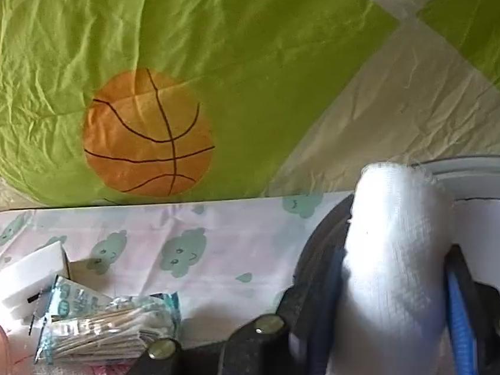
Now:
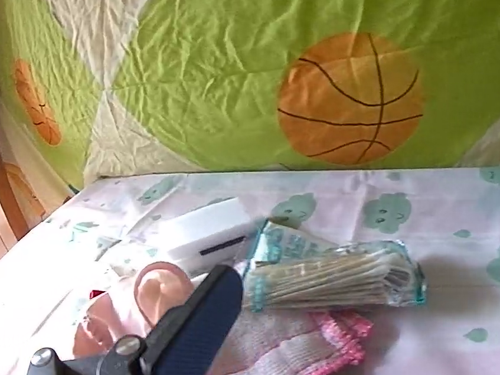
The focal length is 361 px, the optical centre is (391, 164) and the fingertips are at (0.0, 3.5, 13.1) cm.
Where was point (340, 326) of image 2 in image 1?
out of view
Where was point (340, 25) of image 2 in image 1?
[121, 64]
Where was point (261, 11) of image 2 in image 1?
[59, 54]
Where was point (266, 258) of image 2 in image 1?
[58, 313]
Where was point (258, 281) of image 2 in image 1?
[49, 336]
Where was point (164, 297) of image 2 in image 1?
out of view
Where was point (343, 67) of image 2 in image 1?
[129, 105]
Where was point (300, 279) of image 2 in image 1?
[74, 336]
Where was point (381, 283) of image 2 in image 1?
[139, 341]
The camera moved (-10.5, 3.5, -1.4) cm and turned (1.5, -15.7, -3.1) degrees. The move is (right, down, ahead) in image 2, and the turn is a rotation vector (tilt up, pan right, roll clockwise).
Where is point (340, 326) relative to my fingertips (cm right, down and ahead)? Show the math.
In image 1: out of view, so can't triangulate
Estimated depth ≈ 19.3 cm
Right of the camera ≈ -2.9 cm
Down from the camera ≈ 9.3 cm
Offset = (right, down, depth) - fingertips = (-2.9, 9.3, 19.3) - (0.0, 3.5, 13.1) = (-2.9, 5.8, 6.2) cm
Between the fingers? no
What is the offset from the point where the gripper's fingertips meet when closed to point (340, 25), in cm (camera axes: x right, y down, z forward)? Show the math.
In image 1: (121, 64)
Lens distortion: too large to triangulate
Estimated depth ≈ 30.1 cm
Right of the camera ≈ -4.5 cm
Down from the camera ≈ -12.3 cm
Offset = (right, down, depth) - fingertips = (-4.5, -12.3, 30.1) - (0.0, 3.5, 13.1) = (-4.5, -15.8, 17.0) cm
Between the fingers? no
